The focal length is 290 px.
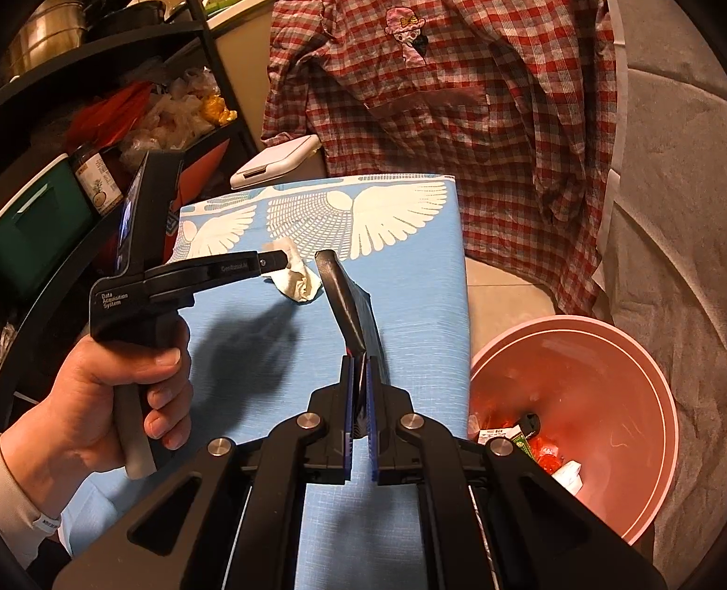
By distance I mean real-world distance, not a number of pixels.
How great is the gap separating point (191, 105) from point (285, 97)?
29.4cm

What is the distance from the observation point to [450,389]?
6.89 inches

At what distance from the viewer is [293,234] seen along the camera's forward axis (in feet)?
1.245

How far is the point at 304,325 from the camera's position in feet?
0.844

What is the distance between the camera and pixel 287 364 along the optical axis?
0.229 metres

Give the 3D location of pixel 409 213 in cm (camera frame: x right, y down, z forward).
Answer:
(5.7, -10.1, 34.4)

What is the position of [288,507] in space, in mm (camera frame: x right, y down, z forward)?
(-15, 43, 45)

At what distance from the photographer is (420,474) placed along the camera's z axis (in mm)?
61

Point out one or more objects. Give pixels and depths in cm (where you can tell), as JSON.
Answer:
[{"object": "dark wrapper", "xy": [348, 298], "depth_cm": 13.0}, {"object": "blue feather-print desk", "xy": [416, 317], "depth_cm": 22.6}, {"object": "round pink plastic bin", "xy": [641, 364]}, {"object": "crumpled tissue", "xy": [299, 282], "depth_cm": 28.2}]

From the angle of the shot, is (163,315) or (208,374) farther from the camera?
(208,374)

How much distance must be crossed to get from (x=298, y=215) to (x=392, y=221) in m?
0.141

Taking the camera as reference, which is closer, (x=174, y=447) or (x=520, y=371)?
(x=174, y=447)

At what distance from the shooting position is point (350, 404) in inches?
3.42

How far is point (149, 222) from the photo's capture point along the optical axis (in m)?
0.129

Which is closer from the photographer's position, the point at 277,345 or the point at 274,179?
the point at 277,345

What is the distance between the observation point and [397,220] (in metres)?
0.339

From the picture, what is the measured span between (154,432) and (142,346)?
2.20 inches

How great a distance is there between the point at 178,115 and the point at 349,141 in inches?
20.06
